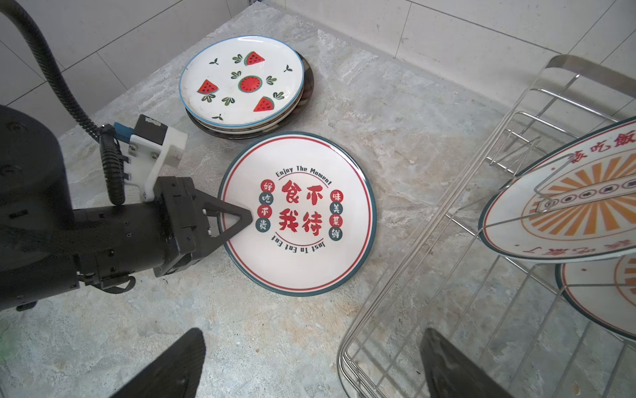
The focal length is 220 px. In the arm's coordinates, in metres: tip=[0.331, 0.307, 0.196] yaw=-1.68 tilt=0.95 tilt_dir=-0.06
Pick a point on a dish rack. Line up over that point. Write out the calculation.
Dish rack: pixel (491, 300)
Spot straight below the gripper: (313, 341)
Offset right in the image: about 0.207 m
Offset up in the image: about 0.038 m
Image right, in the arm's axes = (cos(yaw), sin(yaw)) = (cos(-1.68), sin(-1.68)) = (-0.109, -0.994)
Image up, in the arm's axes = (-sin(yaw), cos(yaw)) = (0.994, -0.109)
Move = offset right * image right + offset up * image up = 0.207 * (-0.109, -0.994) + 0.038 * (0.994, -0.109) = (0.015, -0.210) m
Goal = tip + move = (0.331, 0.307) + (0.015, -0.210) = (0.346, 0.097) m
Distance to move = sqrt(0.015^2 + (-0.210)^2) = 0.211 m
Lined up before the move (within 0.02 m)? 0.211 >= 0.02, so no
